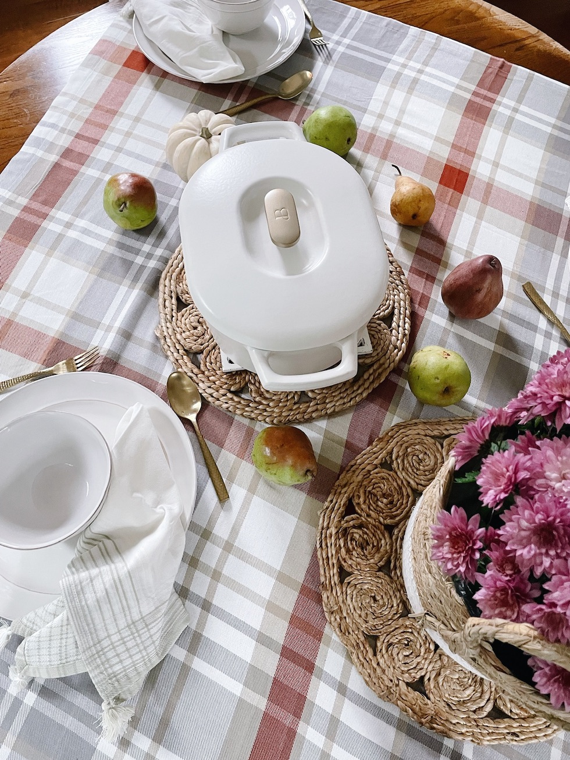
how far away is the green pear seen at (284, 455) from the camera in this shot
Report lengths in metres. Tell me briefly.
Estimated at 0.904 meters.
Distance of the white mini pumpkin seen at (195, 141) relative to the gold spoon seen at (189, 411)? Report lengths in metres. Tell me briefly.
About 0.406 meters apart.
Could you work out the distance between the white ceramic pot seen at (282, 256) and the green pear seen at (284, 455)? Report lengths in metres. Answer in a sentence.
I'd say 0.243 meters.
Where along the depth axis is the spot at (243, 196), counting from the camera? Report lengths in metres. Tell me briefly.
Somewhere near 0.851 meters.
The gold spoon seen at (189, 411) is further than the white ceramic pot seen at (282, 256) by how much? Report lengths in metres. Tell me briefly.
0.127 meters, approximately.
Between the spot at (476, 444) and the spot at (397, 212), which is further from where the shot was taken? Answer in a sentence.
The spot at (397, 212) is the more distant one.
